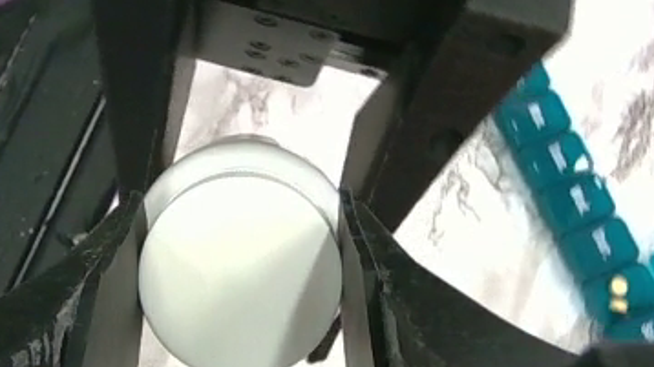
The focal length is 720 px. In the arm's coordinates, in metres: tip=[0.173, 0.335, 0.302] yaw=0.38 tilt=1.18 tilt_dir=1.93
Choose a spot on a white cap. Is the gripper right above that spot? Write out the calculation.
White cap: at (242, 260)
Spot straight below the gripper: (244, 222)
Error right in the picture ~ -0.001 m
Error up in the picture ~ -0.009 m
Picture right, in the arm's axes = (cos(yaw), sin(yaw)) = (cos(0.38), sin(0.38)) = (0.929, 0.371)
Picture up, in the arm's axes = (-sin(yaw), cos(yaw)) = (-0.371, 0.929)
Move = error right * picture right + error up * picture up = -0.001 * (0.929, 0.371) + (-0.009) * (-0.371, 0.929) = (0.002, -0.009) m
Goal = tip + move = (0.173, 0.335) + (0.002, -0.009) = (0.175, 0.326) m
Distance to move = sqrt(0.002**2 + (-0.009)**2) = 0.009 m
Lined up (within 0.02 m)? 0.009 < 0.02, so yes
